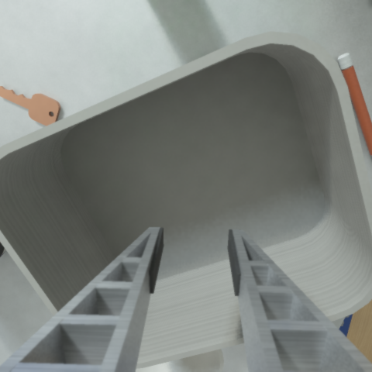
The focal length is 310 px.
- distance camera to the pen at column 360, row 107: 21 centimeters
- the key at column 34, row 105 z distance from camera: 23 centimeters
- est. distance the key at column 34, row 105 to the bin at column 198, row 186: 14 centimeters
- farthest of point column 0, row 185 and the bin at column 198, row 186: the bin at column 198, row 186
